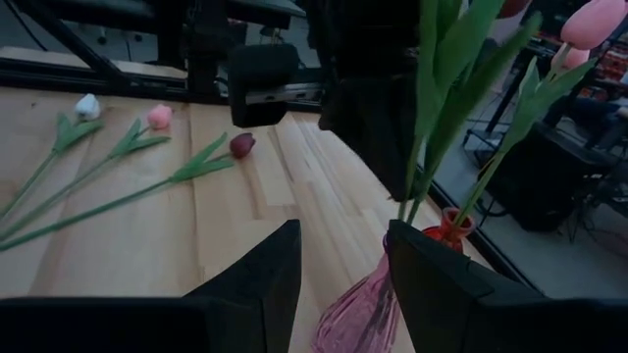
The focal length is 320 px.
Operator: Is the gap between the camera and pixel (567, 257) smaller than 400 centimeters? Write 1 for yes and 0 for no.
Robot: 1
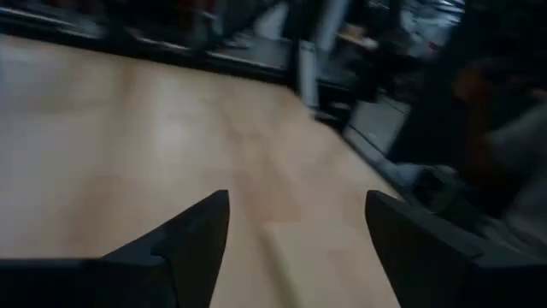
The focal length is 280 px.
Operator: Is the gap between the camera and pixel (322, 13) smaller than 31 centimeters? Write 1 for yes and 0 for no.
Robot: 0
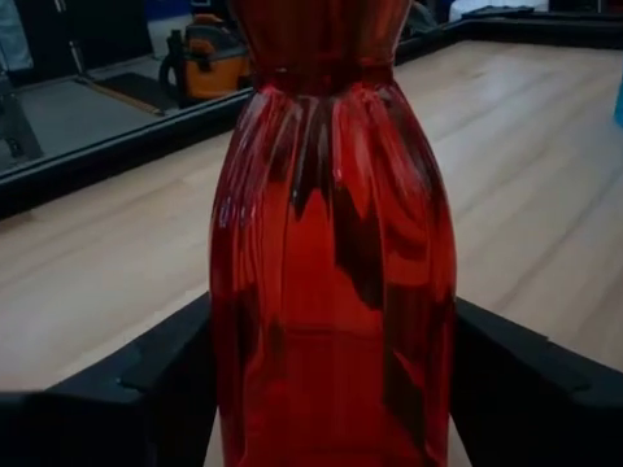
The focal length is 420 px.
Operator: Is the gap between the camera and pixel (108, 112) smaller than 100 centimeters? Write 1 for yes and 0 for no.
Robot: 0
